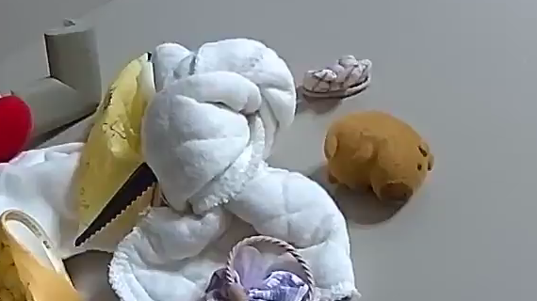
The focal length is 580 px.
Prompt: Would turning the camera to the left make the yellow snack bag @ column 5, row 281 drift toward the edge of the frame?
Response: no

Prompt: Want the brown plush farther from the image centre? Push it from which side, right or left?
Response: left

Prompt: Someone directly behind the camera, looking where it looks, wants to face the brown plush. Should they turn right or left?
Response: right

